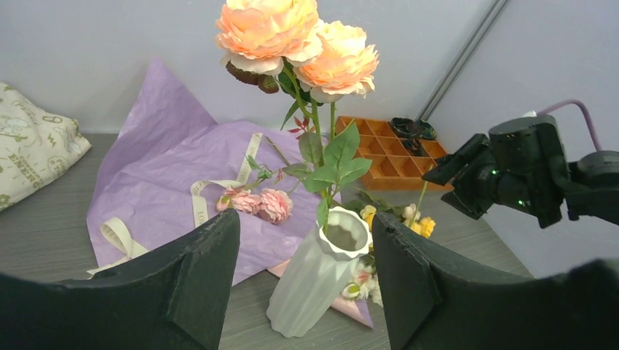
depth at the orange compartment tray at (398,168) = 906 mm.
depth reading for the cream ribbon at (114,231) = 494 mm.
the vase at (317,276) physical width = 75 mm.
